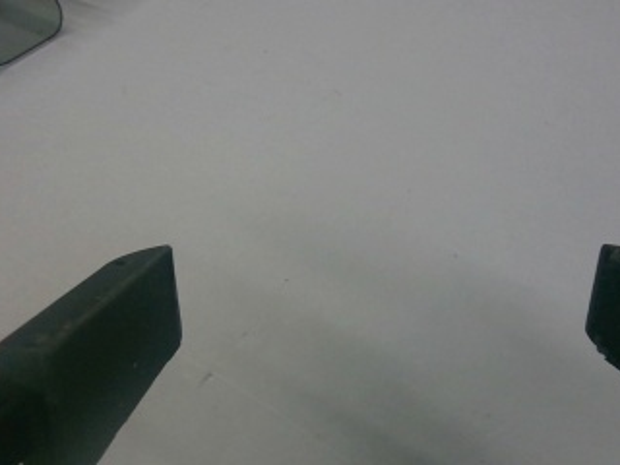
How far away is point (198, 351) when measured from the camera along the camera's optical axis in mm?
149

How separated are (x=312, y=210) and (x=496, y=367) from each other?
0.093 m

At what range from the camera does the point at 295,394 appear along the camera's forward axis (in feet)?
0.449

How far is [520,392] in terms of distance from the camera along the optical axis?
0.129 metres

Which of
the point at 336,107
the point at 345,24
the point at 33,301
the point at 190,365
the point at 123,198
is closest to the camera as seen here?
the point at 190,365

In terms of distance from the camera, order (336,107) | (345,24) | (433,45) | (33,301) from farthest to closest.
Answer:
(345,24)
(433,45)
(336,107)
(33,301)

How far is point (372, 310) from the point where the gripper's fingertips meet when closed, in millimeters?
45

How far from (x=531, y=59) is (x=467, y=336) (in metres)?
0.175

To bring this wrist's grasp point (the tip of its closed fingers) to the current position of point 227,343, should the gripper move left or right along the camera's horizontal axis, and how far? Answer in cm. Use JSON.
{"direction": "left", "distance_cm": 4.6}

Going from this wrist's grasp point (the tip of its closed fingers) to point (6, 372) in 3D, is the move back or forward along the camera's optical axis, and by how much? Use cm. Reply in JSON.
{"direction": "back", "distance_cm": 5.4}

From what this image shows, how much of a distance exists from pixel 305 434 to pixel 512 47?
0.766 ft

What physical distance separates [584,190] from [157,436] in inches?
7.41

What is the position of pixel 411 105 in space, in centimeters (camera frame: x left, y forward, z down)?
(-5.3, 21.4, -6.6)

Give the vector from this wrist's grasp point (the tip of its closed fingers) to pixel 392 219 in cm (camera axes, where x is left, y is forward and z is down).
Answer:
(-1.7, 6.2, -1.2)

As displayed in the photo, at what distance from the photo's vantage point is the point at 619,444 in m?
0.117

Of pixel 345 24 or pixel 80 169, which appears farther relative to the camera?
pixel 345 24

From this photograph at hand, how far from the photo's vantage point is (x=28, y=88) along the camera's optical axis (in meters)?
0.253

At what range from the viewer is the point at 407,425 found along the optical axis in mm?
128

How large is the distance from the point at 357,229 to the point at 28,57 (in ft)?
0.800

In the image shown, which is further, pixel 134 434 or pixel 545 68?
pixel 545 68

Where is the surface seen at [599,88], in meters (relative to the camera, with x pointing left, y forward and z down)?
(-0.153, 0.209, -0.076)

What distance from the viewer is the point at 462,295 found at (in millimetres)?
150

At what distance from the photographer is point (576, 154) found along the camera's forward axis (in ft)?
0.606

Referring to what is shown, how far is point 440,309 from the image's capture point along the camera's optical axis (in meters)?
0.148

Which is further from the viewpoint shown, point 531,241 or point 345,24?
point 345,24

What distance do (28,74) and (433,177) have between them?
24.4 cm

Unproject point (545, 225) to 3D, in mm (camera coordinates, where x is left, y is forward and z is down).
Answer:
(-96, 164, -3)
